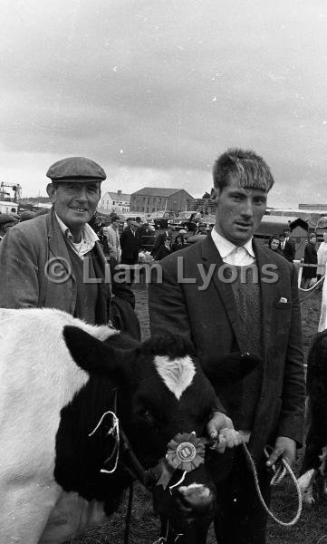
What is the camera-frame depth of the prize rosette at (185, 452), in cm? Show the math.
Opposite edges: (186, 433), (186, 472)
Physical size across the line of sight ≈ 15.7 cm
Apparent size = 472 − 433 = 39 px
Focal length ≈ 560 px
Depth = focal length × physical size / apparent size = 560 × 15.7 / 39 = 225.4 cm
